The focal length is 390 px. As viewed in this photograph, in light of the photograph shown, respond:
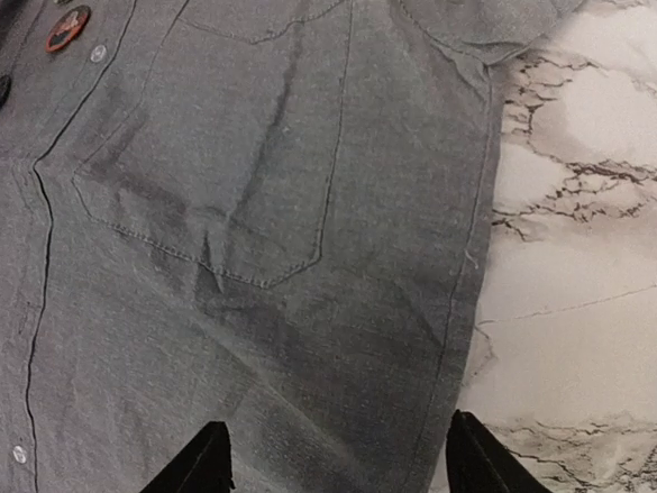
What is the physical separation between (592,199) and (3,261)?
31.1 cm

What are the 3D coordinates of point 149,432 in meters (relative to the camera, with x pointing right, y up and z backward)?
(-0.078, -0.081, -0.143)

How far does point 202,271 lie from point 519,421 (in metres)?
0.13

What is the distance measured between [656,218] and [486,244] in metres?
0.07

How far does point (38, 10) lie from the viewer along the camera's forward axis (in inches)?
9.19

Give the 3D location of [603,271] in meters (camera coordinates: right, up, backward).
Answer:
(0.099, -0.009, -0.116)

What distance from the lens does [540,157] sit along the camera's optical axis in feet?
0.42

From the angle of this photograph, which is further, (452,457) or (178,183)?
(178,183)

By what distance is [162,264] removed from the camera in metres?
0.15

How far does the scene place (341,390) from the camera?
129 millimetres

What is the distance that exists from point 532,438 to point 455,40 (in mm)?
150

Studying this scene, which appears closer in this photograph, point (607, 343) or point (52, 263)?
point (607, 343)

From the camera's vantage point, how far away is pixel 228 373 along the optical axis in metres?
0.14

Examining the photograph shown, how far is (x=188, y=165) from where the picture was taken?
156 mm

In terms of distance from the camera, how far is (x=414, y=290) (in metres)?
0.13

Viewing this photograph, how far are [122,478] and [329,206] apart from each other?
6.25 inches

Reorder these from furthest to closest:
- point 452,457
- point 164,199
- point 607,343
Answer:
point 164,199, point 607,343, point 452,457

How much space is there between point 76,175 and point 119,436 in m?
0.13

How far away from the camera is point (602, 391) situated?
109 mm

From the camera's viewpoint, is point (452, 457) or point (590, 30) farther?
point (590, 30)

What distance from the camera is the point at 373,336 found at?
13.0cm

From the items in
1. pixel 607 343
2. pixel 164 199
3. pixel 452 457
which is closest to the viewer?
pixel 452 457

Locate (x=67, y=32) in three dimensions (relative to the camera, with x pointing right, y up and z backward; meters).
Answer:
(-0.185, 0.151, -0.201)
